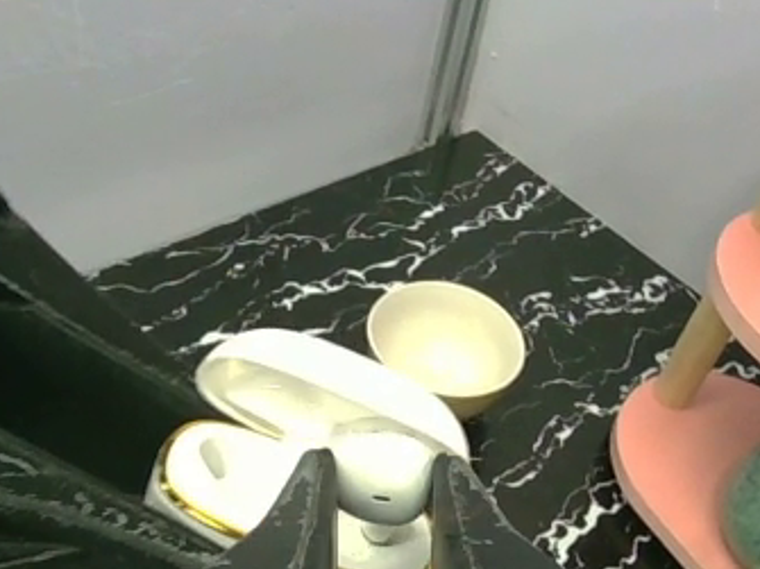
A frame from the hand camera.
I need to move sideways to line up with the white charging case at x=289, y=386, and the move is 0.7 in to the left.
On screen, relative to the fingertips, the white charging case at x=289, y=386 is higher.
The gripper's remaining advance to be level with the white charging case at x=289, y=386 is 0.7 in.
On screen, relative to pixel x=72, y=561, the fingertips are higher.
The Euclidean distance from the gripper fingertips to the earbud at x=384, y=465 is 0.3 in.
